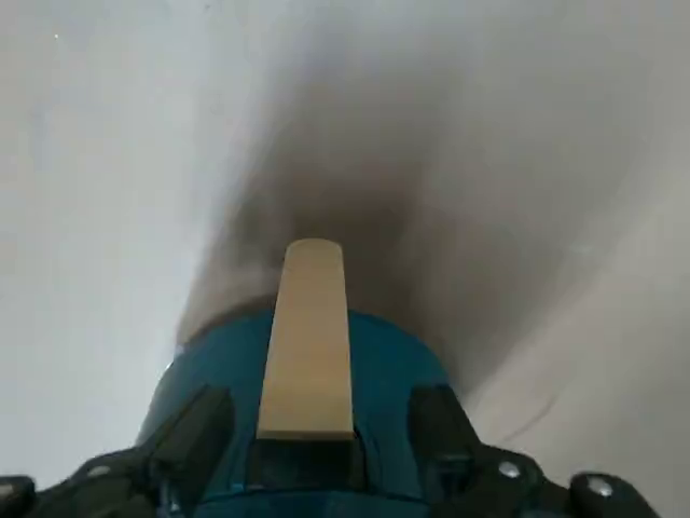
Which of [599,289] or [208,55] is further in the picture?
[599,289]

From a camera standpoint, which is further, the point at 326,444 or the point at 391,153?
the point at 391,153

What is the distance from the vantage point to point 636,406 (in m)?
0.36

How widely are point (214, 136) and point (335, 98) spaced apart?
6.8 cm

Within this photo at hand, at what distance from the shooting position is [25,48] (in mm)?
198

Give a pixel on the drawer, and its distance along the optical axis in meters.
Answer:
(307, 372), 0.163 meters

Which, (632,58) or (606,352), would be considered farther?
(606,352)

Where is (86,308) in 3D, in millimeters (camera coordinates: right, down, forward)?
(-177, 30, 280)

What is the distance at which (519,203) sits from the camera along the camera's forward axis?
0.25 metres

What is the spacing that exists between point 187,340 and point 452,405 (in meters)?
0.23

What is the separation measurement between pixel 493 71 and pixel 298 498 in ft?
0.71

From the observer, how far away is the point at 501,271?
0.28 m

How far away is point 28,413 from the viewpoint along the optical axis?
13.17 inches

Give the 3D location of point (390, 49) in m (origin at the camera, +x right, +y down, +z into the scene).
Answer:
(0.021, -0.105, 0.204)

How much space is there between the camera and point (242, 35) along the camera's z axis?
19.8cm

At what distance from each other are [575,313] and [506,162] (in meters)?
0.14

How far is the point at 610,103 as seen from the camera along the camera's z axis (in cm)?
22.2

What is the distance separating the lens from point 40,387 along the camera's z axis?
31.9 centimetres
